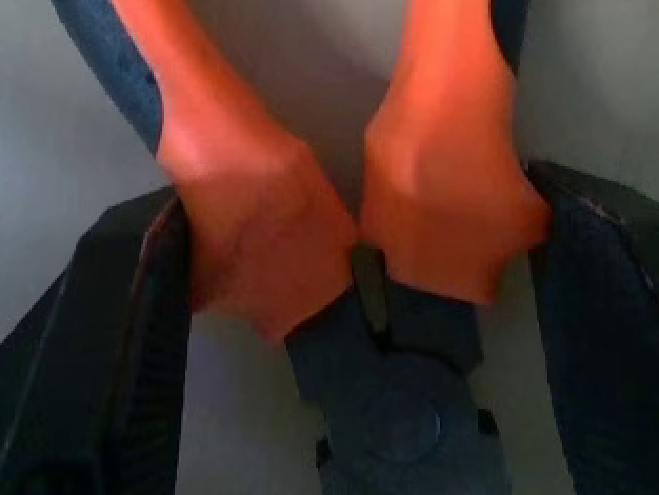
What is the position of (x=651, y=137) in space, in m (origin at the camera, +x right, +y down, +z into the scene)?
(0.039, -0.014, 0.102)

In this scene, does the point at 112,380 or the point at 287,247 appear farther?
the point at 287,247

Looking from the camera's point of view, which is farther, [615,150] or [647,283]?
[615,150]

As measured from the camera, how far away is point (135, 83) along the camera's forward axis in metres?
0.083

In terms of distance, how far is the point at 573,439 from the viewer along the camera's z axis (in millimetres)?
90

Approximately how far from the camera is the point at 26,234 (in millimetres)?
104

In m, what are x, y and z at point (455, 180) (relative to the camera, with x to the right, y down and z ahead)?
(0.013, -0.007, 0.088)

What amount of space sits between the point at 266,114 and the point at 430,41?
19 millimetres

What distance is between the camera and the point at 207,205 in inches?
3.41

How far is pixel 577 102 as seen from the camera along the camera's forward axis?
0.331 ft

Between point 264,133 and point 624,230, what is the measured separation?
3.6cm

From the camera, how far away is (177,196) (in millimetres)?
89

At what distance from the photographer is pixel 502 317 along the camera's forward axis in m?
0.105

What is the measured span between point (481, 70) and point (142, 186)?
0.043 metres

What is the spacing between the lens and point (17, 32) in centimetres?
9.7

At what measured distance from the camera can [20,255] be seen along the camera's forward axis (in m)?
0.105

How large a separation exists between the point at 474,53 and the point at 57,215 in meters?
0.055

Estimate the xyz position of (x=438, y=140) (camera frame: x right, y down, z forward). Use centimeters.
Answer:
(1.1, -1.1, 8.7)

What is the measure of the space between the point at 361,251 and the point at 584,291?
23mm

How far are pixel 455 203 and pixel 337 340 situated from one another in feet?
0.065
